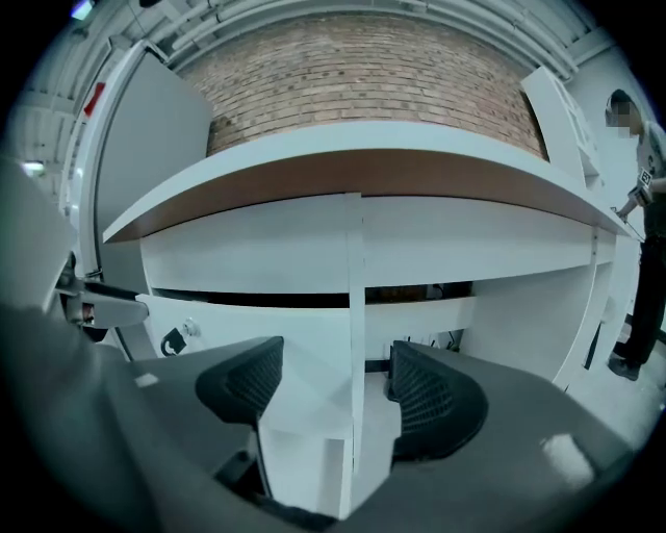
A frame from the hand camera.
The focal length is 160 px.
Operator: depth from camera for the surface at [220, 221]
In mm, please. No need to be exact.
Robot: 121 mm.
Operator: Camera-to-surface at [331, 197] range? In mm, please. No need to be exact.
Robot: 110 mm.
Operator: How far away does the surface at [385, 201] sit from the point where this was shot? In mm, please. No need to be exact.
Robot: 118 mm.
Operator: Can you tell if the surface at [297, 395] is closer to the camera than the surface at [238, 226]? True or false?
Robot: False.
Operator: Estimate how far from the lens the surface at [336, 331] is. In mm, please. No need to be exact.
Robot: 128 mm.
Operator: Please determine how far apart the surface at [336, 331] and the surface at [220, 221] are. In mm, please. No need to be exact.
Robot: 143 mm.
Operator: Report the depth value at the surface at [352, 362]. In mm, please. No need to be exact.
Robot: 133 mm.
